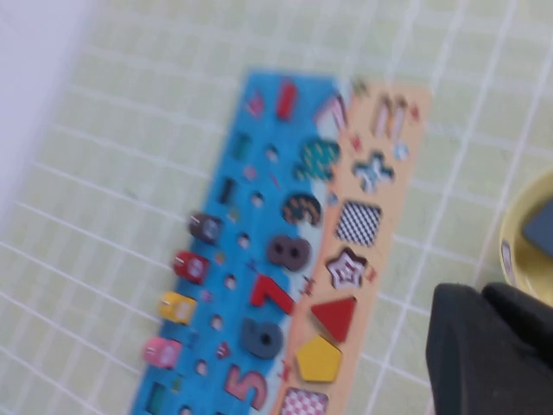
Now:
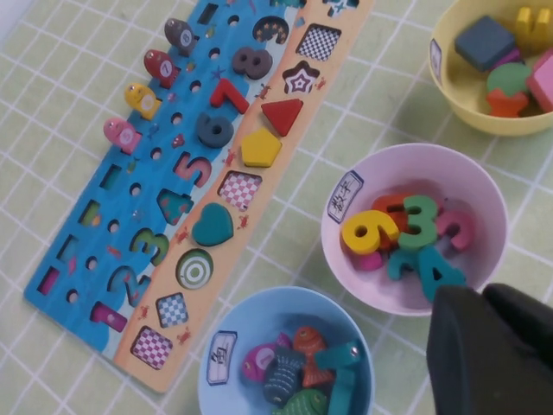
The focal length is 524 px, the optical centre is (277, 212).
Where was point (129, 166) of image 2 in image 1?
[173, 384]
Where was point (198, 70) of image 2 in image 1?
[228, 261]
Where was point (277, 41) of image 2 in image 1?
[312, 224]
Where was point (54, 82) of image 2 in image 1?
[73, 279]
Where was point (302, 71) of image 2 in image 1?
[346, 257]
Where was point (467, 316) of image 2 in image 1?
on the gripper
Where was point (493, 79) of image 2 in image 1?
out of view
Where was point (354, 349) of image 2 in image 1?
out of view
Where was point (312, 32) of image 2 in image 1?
[348, 210]
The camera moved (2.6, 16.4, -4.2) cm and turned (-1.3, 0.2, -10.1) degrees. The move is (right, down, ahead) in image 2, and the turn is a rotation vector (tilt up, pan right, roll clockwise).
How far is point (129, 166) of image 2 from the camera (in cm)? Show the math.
Same point in image 1: (173, 384)
Lens distortion: small
With the camera's turn undone = (173, 384) rotated by (1.3, -0.2, 10.1) degrees = (144, 350)
Shift in y = 350 - 166 = 184 px
Pixels from centre = 350 - 212 = 138 px
Depth = (focal length * move down - pixels from centre * move ahead) / shift = (524 * 16.4 - 138 * (-4.2)) / 184 = (8593.6 - (-579.6)) / 184 = 9173.2 / 184 = 49.9 cm
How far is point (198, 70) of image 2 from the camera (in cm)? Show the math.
Same point in image 1: (228, 261)
Lens distortion: small
With the camera's turn undone = (228, 261) rotated by (1.3, -0.2, 10.1) degrees = (219, 240)
Shift in y = 240 - 70 = 170 px
Pixels from centre = 240 - 212 = 28 px
Depth = (focal length * move down - pixels from centre * move ahead) / shift = (524 * 16.4 - 28 * (-4.2)) / 170 = (8593.6 - (-117.6)) / 170 = 8711.2 / 170 = 51.2 cm
